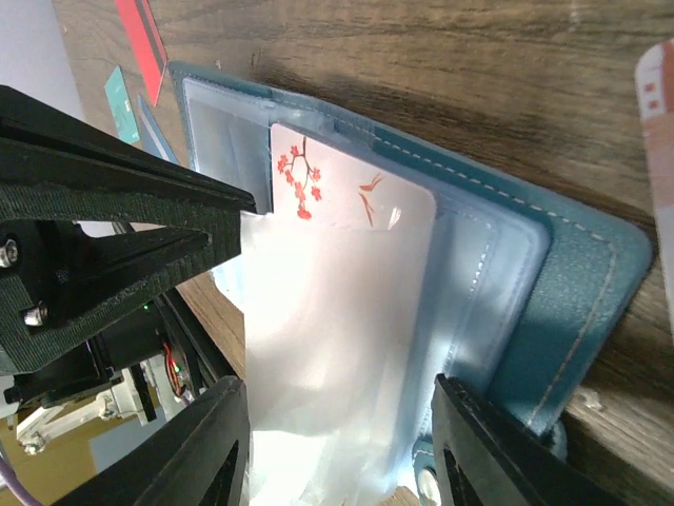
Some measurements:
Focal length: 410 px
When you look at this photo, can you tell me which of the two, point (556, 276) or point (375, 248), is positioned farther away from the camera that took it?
The farther one is point (375, 248).

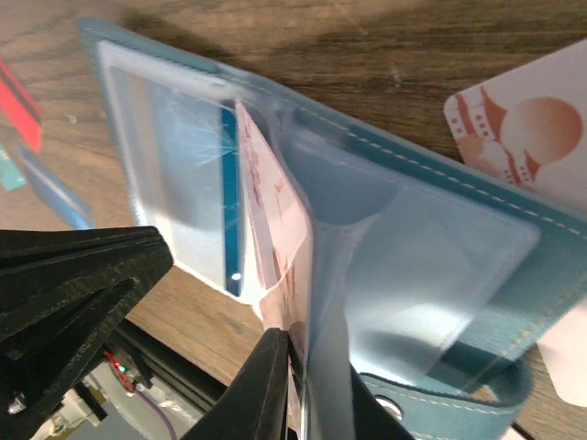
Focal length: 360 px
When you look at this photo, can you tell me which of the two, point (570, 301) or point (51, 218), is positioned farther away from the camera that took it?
The farther one is point (51, 218).

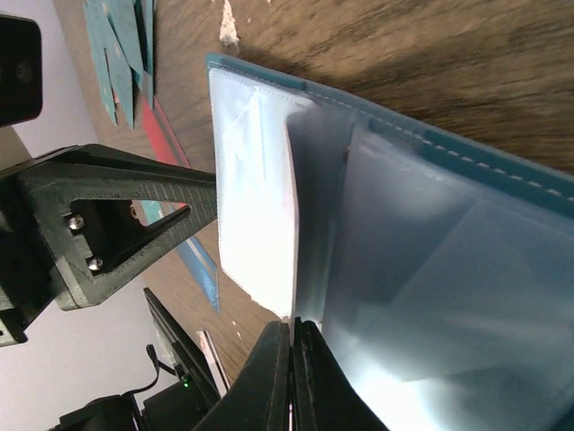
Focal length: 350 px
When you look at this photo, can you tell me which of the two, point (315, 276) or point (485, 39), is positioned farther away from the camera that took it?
The farther one is point (315, 276).

